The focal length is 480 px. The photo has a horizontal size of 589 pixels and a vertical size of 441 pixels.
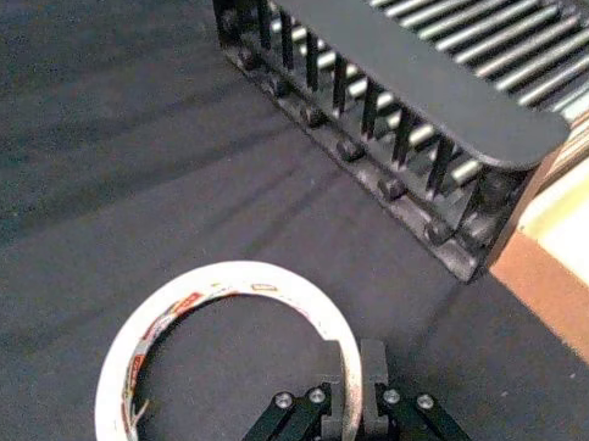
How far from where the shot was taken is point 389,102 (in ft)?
0.872

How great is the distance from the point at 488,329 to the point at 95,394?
0.158 metres

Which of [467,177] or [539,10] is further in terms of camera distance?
[539,10]

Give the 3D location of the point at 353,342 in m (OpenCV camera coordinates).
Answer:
(0.023, 0.047, 0.185)

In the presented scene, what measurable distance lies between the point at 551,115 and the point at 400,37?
0.201 ft

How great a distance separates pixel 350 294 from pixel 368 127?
81mm

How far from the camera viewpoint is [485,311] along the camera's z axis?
0.660 ft

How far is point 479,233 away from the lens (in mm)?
186

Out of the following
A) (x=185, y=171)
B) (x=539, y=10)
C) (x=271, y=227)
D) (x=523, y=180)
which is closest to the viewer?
(x=523, y=180)

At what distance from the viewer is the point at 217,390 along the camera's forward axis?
7.40 inches

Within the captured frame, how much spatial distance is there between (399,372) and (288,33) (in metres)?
0.179

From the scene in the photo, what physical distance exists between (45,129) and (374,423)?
9.42 inches

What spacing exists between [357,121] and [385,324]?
105mm

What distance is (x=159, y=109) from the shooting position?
288 millimetres

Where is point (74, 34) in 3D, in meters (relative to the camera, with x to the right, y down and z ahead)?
(-0.150, -0.128, 0.336)

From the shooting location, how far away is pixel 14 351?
202mm

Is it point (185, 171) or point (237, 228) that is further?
point (185, 171)

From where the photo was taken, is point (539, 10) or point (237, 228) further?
point (539, 10)

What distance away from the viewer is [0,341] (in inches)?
8.06

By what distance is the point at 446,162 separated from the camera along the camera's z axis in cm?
19.3

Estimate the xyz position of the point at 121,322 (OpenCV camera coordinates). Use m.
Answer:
(-0.072, 0.042, 0.207)

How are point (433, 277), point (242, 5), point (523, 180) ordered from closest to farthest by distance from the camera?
point (523, 180) → point (433, 277) → point (242, 5)

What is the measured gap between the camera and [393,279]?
213 millimetres
